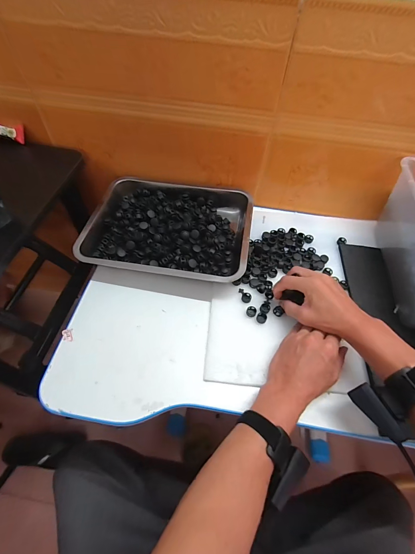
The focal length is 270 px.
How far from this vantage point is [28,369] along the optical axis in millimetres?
523

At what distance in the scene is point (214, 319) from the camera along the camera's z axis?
46.5 centimetres

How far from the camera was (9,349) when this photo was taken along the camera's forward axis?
1.000 metres

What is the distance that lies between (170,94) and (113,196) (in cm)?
22.7

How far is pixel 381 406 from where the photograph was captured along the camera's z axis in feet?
1.096

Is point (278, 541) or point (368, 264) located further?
point (278, 541)

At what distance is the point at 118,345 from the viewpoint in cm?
44.1

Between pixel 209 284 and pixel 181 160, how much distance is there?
28.2 cm

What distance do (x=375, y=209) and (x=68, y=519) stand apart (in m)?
0.851

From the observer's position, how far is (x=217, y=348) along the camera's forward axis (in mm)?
436

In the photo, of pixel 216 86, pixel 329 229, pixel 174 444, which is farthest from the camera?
pixel 174 444

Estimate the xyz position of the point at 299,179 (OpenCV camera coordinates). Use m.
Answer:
(0.192, -0.204, 0.565)

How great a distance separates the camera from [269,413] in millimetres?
337

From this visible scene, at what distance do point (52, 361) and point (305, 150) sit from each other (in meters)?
0.576

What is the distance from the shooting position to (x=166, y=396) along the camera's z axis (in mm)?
401

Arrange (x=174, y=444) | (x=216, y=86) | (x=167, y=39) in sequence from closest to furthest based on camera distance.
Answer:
(x=167, y=39)
(x=216, y=86)
(x=174, y=444)

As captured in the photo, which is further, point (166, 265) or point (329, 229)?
point (329, 229)

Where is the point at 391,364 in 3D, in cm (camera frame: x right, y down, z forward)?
(22.6, 10.7, 33.1)

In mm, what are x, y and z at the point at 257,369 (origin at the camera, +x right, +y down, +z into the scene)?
(77, 144, 418)

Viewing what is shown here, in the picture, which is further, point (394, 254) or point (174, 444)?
point (174, 444)

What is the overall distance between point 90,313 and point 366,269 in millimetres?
521

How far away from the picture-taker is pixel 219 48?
40.9 centimetres

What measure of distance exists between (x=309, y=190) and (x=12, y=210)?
22.15 inches
